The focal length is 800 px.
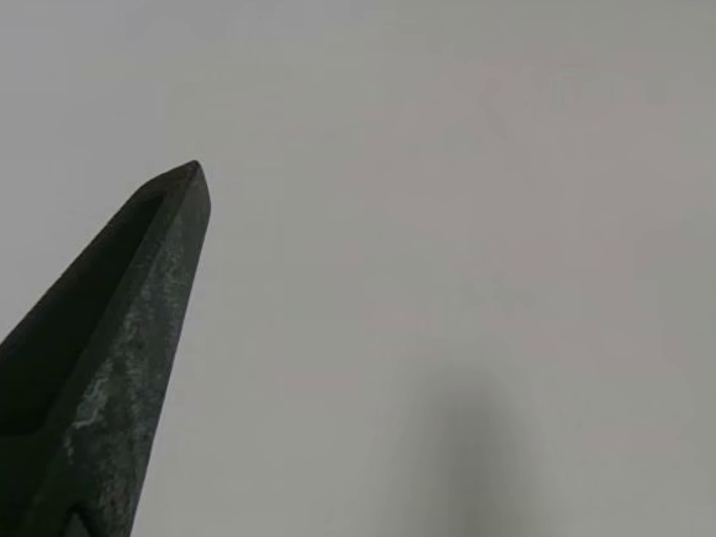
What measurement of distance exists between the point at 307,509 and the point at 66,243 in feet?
0.368

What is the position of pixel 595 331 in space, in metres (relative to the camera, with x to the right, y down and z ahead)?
(0.067, 0.018, 0.220)

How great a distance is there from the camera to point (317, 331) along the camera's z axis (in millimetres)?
222

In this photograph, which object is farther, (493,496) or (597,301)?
(597,301)

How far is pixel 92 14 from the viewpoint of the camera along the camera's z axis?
330 mm

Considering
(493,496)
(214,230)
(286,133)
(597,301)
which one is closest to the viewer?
(493,496)

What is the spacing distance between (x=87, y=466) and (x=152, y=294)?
0.079 feet

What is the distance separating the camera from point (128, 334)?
0.092 meters

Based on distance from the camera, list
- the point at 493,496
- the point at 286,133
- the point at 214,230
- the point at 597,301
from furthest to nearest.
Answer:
the point at 286,133 → the point at 214,230 → the point at 597,301 → the point at 493,496

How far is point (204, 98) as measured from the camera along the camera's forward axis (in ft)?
0.961

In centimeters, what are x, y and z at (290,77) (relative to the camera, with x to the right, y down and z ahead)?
(-2.5, -7.2, 30.2)

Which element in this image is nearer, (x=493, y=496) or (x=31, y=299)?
(x=493, y=496)

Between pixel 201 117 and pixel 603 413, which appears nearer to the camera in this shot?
pixel 603 413

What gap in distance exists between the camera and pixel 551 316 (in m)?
0.225

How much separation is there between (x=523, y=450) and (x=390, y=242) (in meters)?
0.077

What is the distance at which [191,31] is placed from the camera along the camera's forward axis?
32.2 centimetres

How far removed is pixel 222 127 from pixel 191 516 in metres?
0.141

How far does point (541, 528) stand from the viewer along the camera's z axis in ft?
0.602

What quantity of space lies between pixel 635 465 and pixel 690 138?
139 millimetres

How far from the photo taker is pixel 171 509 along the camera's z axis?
189 mm

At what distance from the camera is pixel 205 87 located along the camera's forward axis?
29.8 centimetres

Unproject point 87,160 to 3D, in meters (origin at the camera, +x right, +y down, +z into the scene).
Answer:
(-0.088, -0.036, 0.270)

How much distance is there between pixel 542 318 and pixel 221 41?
0.176 m
